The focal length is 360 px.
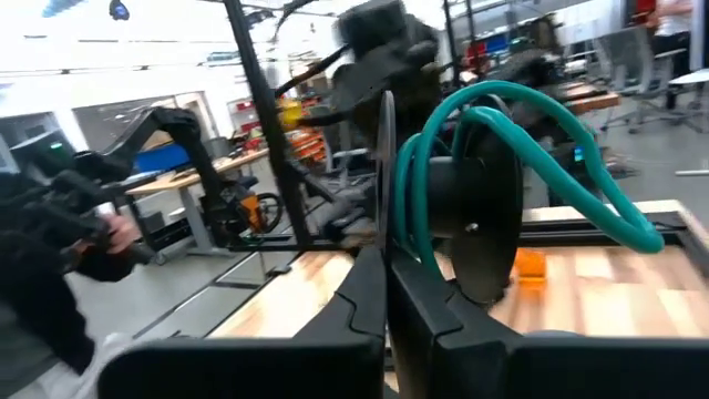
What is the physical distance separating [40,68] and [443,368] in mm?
6026

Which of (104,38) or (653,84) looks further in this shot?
(104,38)

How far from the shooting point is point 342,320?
6.1 cm

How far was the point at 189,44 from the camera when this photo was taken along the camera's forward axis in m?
5.07

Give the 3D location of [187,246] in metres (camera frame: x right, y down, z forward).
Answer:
(-1.760, 0.530, 3.831)

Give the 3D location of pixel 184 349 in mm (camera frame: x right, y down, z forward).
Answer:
(-16, 15, 34)

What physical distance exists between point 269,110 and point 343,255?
37.5 centimetres

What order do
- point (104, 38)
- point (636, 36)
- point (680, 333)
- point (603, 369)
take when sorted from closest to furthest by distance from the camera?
1. point (603, 369)
2. point (680, 333)
3. point (636, 36)
4. point (104, 38)

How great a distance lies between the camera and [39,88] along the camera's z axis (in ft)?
14.44

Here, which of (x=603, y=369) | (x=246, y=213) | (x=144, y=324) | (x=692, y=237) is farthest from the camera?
(x=144, y=324)

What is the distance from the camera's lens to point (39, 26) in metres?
4.36

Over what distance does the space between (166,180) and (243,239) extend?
276.6 cm

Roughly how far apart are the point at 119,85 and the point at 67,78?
56.0cm

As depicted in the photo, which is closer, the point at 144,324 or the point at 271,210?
the point at 144,324

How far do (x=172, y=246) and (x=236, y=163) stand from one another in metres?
1.20

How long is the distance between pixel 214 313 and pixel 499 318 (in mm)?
2669

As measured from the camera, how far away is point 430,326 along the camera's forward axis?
64 mm

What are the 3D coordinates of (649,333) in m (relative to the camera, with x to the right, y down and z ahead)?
(0.350, 0.160, 0.418)

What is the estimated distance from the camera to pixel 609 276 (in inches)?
21.04

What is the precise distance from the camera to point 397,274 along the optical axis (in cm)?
8.3

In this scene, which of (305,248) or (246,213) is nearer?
(305,248)

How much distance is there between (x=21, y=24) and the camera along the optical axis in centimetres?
426.9

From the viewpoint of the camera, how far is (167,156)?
3.51m
